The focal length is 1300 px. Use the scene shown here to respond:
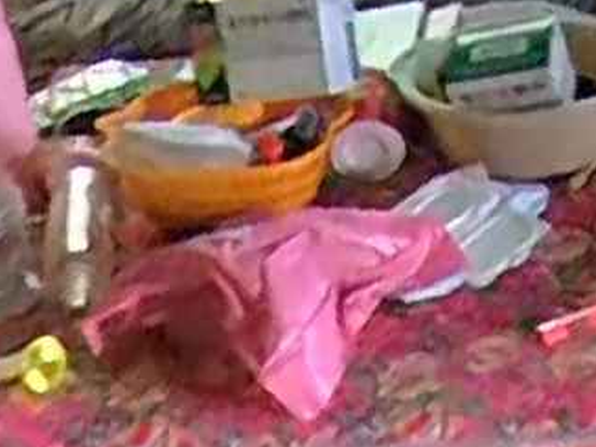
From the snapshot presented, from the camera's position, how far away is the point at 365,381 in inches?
36.54

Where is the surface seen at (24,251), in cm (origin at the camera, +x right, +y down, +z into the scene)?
(-22.5, 2.3, 110.5)

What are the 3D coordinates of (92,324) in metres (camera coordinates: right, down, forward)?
(-0.150, 0.075, 0.981)

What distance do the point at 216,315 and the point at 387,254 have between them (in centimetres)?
13.6

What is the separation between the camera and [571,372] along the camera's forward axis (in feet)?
2.933

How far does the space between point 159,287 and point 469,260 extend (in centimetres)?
23.9

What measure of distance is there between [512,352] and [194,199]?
29.0 cm

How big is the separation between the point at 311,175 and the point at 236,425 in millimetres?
252

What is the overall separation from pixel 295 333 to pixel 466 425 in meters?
0.134

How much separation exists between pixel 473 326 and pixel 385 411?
0.100m

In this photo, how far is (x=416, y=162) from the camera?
3.713 feet

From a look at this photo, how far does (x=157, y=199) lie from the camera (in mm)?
1069

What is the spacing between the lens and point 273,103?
44.58 inches

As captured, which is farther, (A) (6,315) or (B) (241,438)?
(A) (6,315)

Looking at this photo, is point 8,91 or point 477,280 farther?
point 8,91

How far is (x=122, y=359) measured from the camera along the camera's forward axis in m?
0.962

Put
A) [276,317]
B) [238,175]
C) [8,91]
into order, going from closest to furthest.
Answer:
[276,317], [238,175], [8,91]

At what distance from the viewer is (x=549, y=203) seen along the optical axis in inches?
39.84

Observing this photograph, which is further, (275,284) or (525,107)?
(525,107)

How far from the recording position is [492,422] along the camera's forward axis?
2.912ft

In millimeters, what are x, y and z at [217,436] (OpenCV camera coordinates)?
(-56, 150, 925)

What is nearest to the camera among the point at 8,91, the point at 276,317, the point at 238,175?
the point at 276,317

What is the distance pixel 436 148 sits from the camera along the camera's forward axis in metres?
1.124
